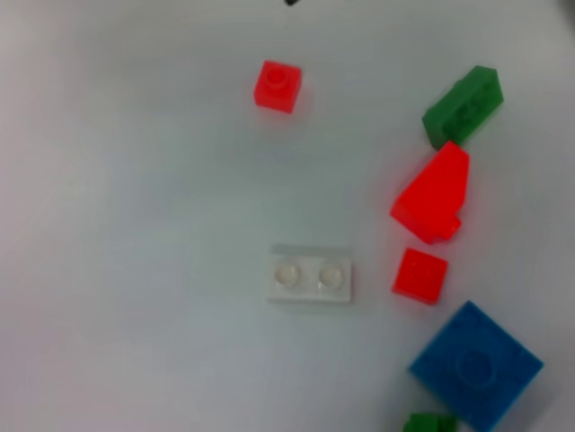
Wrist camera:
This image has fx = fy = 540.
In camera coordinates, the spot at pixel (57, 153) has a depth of 22.1 cm.
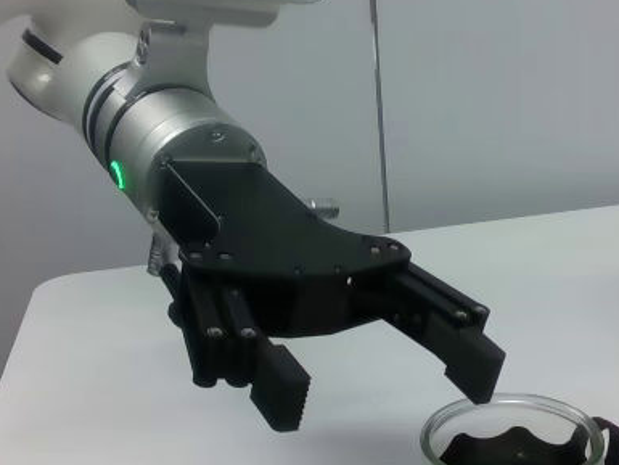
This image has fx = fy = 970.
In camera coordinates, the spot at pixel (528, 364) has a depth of 56.6 cm.
